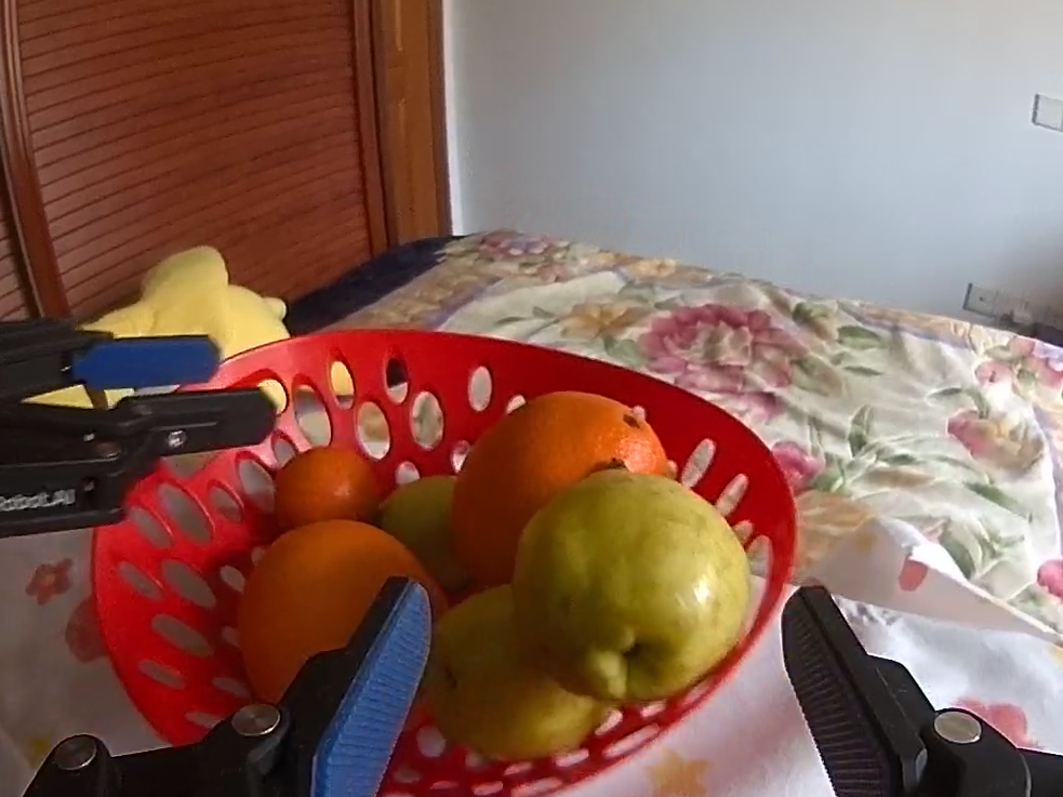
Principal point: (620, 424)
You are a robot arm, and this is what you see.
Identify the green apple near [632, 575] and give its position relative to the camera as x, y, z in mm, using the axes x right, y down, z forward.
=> (6, 34, 139)
